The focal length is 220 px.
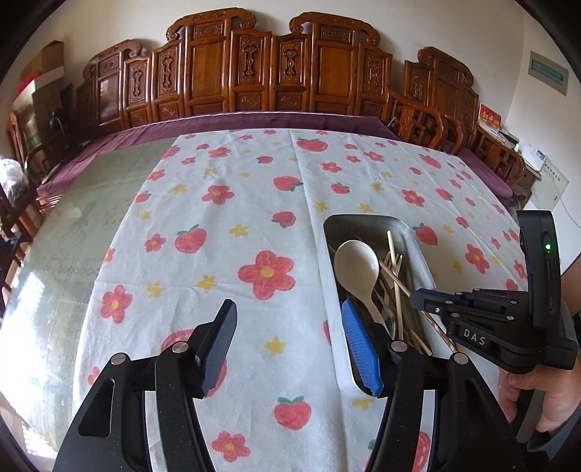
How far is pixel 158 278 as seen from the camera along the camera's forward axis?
0.842ft

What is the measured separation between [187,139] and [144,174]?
7.32 inches

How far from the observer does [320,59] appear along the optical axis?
894 mm

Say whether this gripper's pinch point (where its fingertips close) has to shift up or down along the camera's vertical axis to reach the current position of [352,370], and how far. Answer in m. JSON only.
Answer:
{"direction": "down", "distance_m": 0.065}

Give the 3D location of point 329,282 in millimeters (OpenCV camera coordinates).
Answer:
(39, 35, 219)

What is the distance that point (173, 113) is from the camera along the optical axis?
1000 millimetres

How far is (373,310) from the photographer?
0.223 m

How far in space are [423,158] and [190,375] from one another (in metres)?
0.754

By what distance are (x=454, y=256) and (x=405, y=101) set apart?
3.156 feet

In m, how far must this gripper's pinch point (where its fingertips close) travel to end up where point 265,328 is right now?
0.116

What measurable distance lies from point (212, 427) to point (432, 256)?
38.0 centimetres

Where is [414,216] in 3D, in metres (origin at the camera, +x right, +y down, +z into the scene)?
(0.234, -0.057, 0.371)

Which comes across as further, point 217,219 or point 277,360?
point 217,219

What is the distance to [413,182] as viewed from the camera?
45.3cm

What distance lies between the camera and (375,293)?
0.243 metres

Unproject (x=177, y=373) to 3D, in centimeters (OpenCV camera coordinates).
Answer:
(-3.9, 4.3, 6.1)

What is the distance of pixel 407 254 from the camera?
0.888ft

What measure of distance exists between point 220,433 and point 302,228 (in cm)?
28.6

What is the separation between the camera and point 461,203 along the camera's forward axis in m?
0.429

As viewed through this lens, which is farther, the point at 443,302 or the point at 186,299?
the point at 186,299

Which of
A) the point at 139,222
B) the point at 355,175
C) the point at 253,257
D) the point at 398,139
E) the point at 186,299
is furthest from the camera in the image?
the point at 398,139

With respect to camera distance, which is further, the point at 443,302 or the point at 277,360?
the point at 277,360

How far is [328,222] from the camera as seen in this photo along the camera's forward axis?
26.8cm

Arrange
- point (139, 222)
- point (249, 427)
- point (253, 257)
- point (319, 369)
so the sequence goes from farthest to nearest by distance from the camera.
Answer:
point (139, 222), point (253, 257), point (319, 369), point (249, 427)

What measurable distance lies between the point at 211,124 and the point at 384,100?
0.982m

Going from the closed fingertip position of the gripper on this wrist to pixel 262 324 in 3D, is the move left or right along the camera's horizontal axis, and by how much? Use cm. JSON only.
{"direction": "left", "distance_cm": 3.0}

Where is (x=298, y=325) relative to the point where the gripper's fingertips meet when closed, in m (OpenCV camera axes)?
(0.010, 0.051, 0.104)
